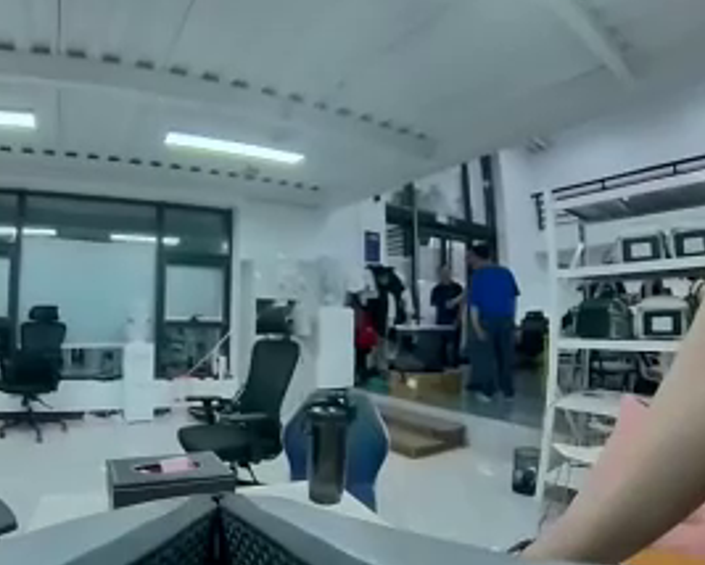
### closest to cam between the spot at (413, 215) and the spot at (14, 114)?
spot at (14, 114)

### Guess how far the spot at (212, 22) is from the lens. [centimeters] Digits only.
211

### Camera-to-spot at (56, 407) range? [centimeters] Digits only.
328

### So how far is the spot at (413, 215) from the spot at (75, 114)? [centimeters] Digits only.
479

### What distance is the spot at (397, 339) from the camera at? [centimeters] Digits only.
560

### Can you tell how far the spot at (35, 135) is from the camera? [centimeters] Digits only.
293

### Tell me the distance from the camera to the spot at (75, 114). [centimeters] Digits only.
277

